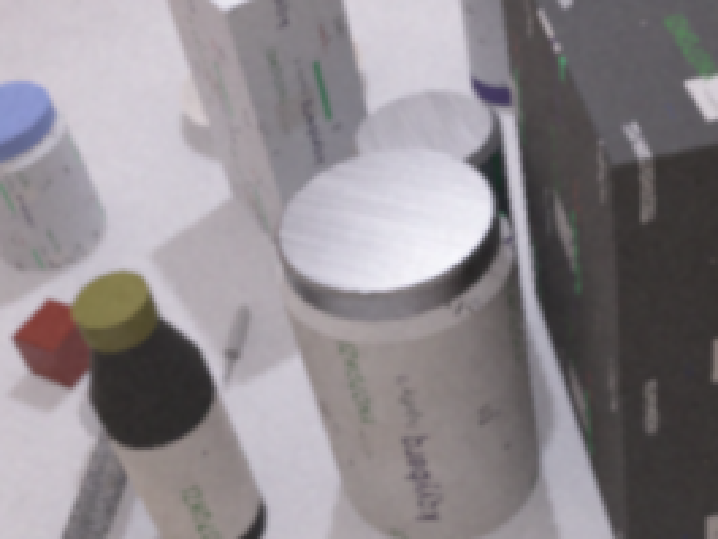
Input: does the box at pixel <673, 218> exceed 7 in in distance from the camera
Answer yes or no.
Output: Yes
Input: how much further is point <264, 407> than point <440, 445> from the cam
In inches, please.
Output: 4.9 in
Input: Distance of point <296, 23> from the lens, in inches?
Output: 20.0 in
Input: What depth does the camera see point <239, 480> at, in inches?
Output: 17.8 in
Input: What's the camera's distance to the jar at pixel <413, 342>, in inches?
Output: 14.7 in
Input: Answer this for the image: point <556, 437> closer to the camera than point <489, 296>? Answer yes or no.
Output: No
